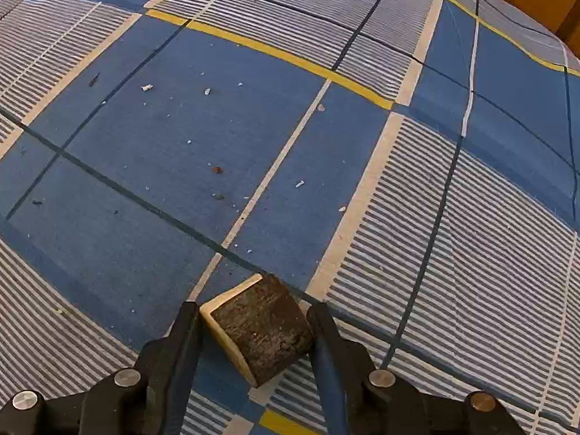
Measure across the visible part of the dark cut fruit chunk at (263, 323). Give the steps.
Real size ≈ 2.6 cm
Endpoints: (224, 350), (297, 301)
Size in the image = √((297 - 224)² + (350 - 301)²) = 88 px
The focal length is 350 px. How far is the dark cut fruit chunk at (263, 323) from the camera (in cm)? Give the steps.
Depth = focal length × real size / size in the image = 350 × 2.6 / 88 = 10.3 cm
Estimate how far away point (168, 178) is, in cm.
14.6
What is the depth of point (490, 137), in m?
0.16
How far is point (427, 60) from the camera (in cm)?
18.0
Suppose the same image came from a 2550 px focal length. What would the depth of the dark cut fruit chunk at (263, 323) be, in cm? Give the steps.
Depth = focal length × real size / size in the image = 2550 × 2.6 / 88 = 75.3 cm
